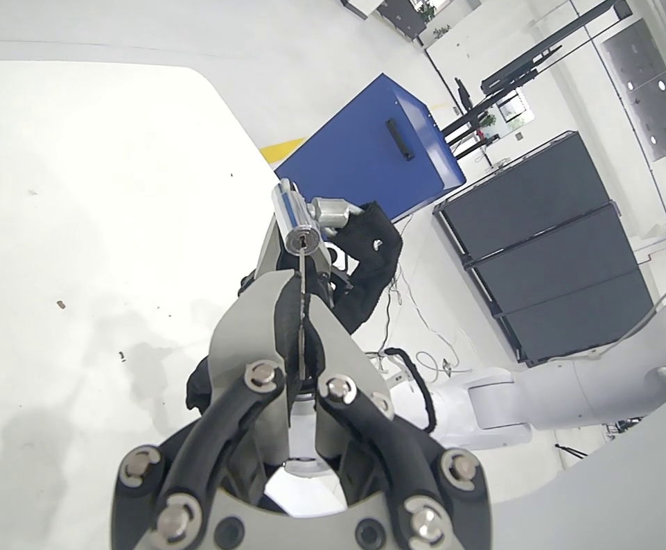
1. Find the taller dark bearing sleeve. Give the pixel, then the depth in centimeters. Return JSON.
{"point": null, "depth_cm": null}
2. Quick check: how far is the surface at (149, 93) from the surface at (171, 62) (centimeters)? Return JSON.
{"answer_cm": 144.6}
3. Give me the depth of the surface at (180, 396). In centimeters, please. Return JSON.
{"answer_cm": 36.5}
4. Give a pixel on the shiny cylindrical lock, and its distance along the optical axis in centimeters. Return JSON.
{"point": [294, 209], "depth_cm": 18.8}
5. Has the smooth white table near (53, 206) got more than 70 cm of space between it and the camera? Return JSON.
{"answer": false}
